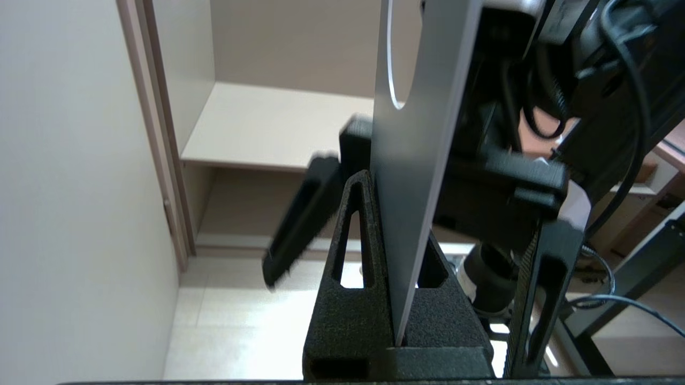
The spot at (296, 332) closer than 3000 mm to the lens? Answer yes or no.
yes
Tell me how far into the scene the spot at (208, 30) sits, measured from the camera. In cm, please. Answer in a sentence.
In this image, the depth of the spot at (208, 30) is roughly 108.2 cm.
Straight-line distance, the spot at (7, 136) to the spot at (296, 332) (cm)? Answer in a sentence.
A string stretched from the spot at (7, 136) to the spot at (296, 332) would measure 83.8 cm.
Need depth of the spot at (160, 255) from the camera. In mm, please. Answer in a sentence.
The spot at (160, 255) sits 873 mm from the camera.
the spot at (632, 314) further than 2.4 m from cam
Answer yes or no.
no
